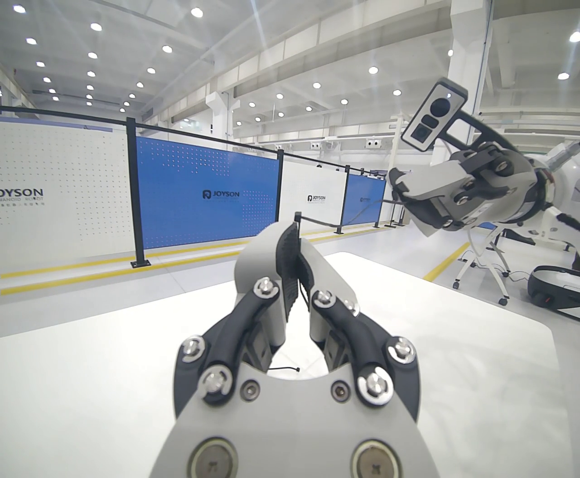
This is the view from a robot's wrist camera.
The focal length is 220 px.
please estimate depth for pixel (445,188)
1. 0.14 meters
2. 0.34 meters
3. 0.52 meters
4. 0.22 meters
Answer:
1.
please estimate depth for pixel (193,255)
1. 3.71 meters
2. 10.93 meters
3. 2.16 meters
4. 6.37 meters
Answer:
3.
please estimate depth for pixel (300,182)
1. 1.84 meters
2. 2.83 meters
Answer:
2.
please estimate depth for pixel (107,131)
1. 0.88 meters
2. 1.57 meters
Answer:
2.
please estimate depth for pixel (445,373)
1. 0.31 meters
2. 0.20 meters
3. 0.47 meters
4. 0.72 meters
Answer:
1.
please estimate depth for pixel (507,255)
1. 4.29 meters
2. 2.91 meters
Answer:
2.
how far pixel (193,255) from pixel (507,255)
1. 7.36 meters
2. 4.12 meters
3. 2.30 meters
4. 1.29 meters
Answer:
2.
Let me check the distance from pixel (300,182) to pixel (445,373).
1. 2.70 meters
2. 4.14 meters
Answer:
1.
